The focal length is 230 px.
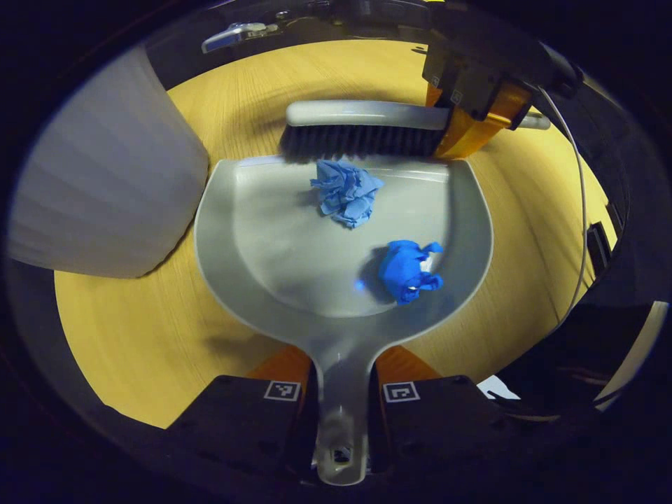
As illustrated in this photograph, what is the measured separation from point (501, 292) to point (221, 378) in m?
0.205

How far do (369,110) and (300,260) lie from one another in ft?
0.379

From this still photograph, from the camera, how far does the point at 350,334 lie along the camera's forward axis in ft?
0.390

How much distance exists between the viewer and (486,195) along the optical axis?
163mm

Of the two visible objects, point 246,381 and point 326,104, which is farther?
point 326,104

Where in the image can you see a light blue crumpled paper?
(348, 192)

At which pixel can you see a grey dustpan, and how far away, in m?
[272,245], 0.147 m

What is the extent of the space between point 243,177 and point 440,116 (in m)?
0.145

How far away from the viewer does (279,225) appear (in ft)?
0.487

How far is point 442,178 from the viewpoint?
14.8 cm

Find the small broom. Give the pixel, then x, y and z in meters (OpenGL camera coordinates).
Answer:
(363,129), at (0.018, 0.095, -0.132)

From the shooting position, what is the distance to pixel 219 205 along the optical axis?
137 millimetres

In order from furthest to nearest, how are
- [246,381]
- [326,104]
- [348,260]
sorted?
[348,260] > [326,104] > [246,381]

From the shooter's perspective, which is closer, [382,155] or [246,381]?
[246,381]

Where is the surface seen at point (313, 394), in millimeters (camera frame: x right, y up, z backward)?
(-11, -71, -80)

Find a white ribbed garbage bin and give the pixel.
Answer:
[104,183]

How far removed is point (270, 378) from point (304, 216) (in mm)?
113

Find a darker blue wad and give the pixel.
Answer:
(409, 271)

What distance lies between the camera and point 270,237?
147 millimetres

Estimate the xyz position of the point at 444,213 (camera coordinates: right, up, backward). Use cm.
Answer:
(7.9, 3.2, -14.7)

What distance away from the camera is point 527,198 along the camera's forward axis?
0.532 ft

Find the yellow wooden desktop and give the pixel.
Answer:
(139, 336)

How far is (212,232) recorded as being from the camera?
13.1 centimetres
